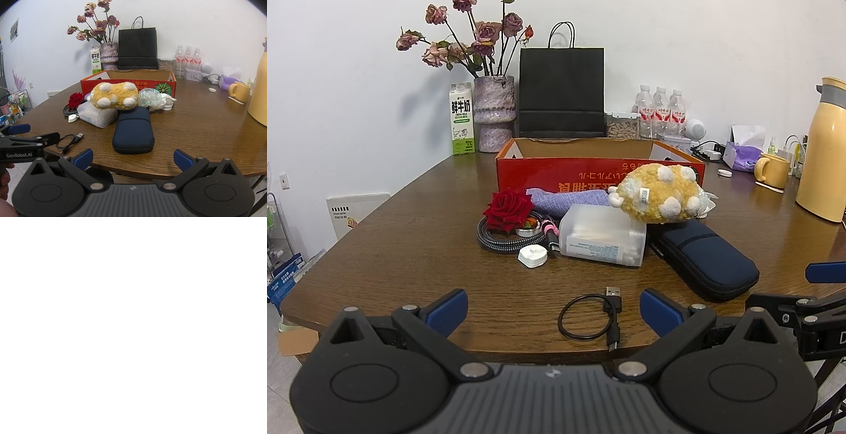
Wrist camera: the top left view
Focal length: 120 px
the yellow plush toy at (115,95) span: 3.8 inches
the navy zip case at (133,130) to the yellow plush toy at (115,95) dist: 3.0 inches
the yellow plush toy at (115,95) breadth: 2.0 inches
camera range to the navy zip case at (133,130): 8.8 inches
